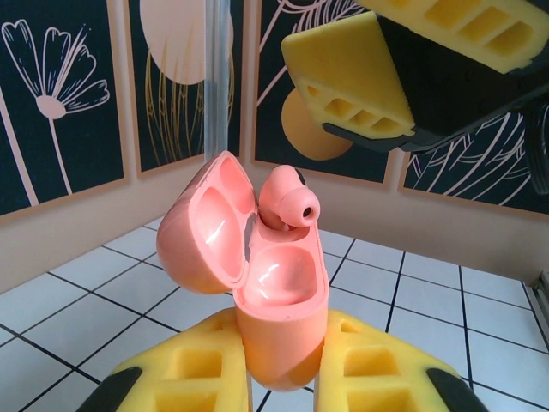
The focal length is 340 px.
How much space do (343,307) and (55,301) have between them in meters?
0.407

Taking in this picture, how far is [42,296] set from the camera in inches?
18.67

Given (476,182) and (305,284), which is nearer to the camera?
(305,284)

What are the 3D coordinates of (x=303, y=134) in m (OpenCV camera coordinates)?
(0.068, -0.165, 0.764)

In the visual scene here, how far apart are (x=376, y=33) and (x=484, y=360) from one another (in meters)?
0.441

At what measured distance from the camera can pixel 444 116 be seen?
0.494ft

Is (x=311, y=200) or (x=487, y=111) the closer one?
(x=311, y=200)

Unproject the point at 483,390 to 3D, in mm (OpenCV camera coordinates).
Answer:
(237, 206, 379)

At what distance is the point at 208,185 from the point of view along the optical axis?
0.081 metres

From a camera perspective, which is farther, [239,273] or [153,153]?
[153,153]

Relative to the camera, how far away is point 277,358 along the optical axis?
2.80 inches

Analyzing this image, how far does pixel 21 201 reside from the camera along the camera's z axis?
1.552ft

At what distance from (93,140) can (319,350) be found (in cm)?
58.7

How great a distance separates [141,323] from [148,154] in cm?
35.7

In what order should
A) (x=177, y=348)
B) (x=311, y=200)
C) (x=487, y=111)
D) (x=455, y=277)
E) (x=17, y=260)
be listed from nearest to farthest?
(x=177, y=348)
(x=311, y=200)
(x=487, y=111)
(x=17, y=260)
(x=455, y=277)

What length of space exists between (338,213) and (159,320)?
1.536 feet

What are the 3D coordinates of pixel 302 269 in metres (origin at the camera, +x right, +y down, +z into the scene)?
(0.007, 0.015, 0.085)

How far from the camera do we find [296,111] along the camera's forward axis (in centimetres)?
75.4

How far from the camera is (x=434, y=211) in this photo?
0.690m

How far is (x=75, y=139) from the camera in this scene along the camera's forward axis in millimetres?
527

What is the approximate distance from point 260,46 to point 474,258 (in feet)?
2.087

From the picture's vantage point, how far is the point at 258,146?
82.0cm

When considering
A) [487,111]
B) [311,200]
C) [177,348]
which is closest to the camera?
[177,348]
